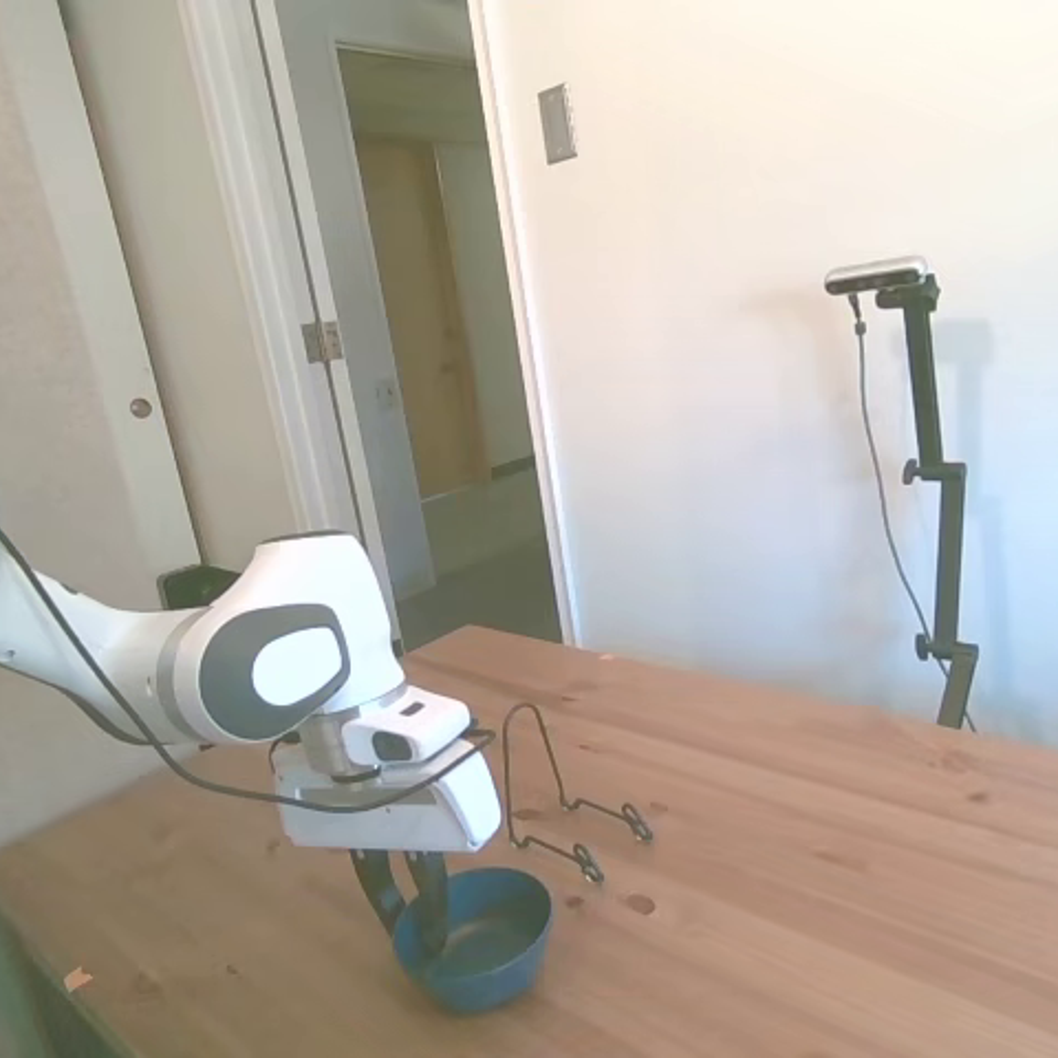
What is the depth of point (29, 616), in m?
0.56
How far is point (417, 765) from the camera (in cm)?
63.0
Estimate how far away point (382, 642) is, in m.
0.66
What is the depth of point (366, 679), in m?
0.65
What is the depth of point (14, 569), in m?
0.55
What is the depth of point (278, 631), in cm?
56.7
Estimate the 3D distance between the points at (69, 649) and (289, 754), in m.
0.20
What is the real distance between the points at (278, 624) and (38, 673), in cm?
15.8
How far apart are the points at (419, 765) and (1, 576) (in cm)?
29.3
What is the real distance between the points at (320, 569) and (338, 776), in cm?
16.4
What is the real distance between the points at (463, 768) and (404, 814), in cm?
6.5
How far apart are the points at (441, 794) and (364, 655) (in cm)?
11.6
